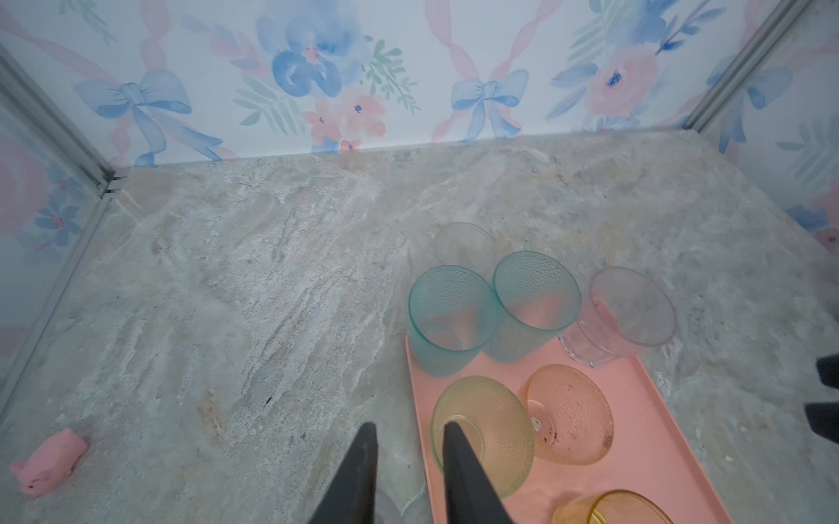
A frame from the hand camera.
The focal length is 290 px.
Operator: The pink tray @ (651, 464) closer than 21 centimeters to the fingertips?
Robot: no
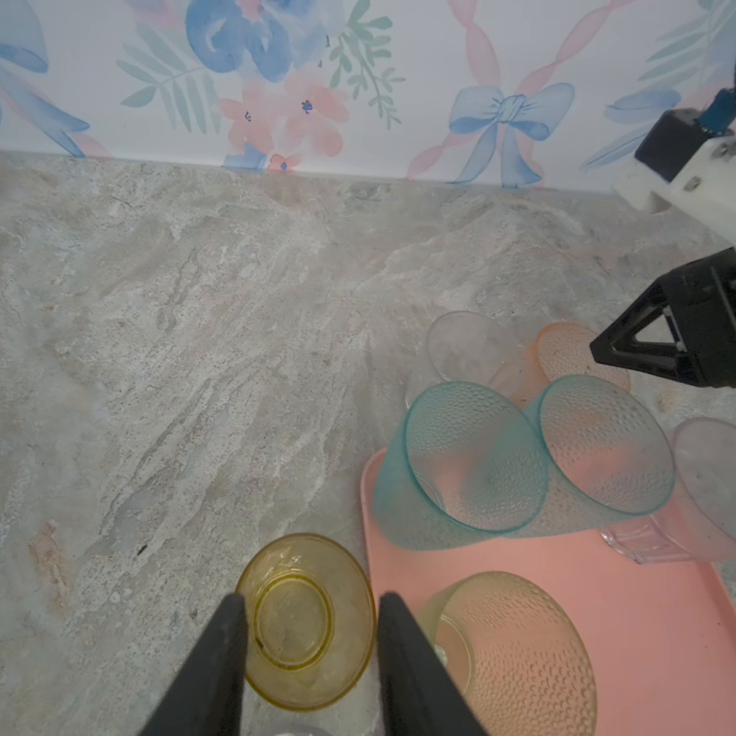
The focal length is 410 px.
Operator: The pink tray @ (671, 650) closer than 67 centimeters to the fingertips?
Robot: yes
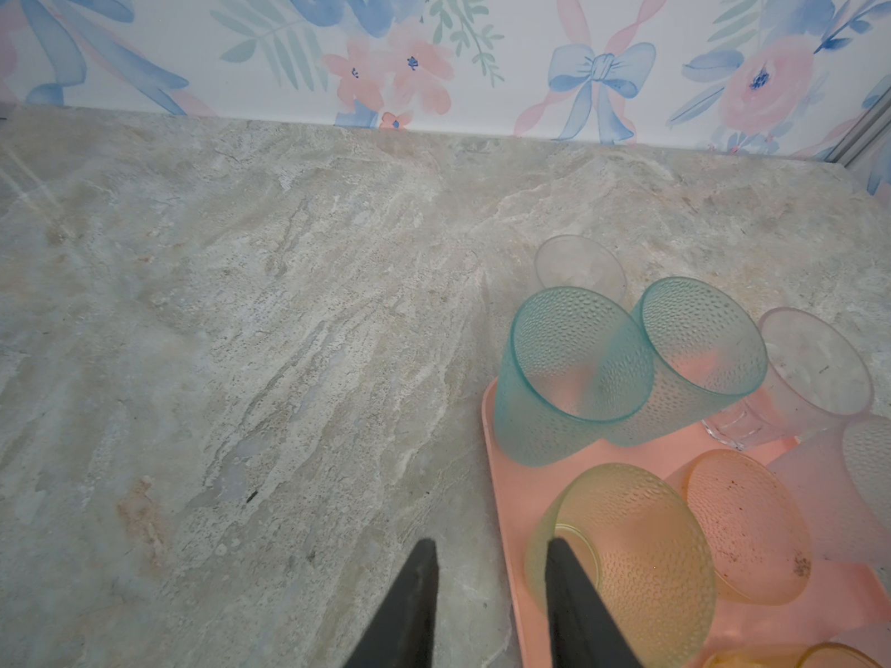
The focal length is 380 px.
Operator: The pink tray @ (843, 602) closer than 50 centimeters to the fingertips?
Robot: yes
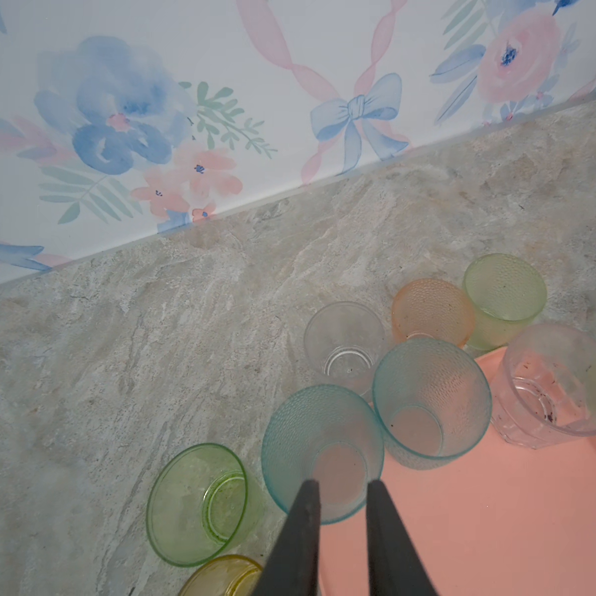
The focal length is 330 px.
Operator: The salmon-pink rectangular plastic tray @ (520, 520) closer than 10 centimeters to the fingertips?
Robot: no
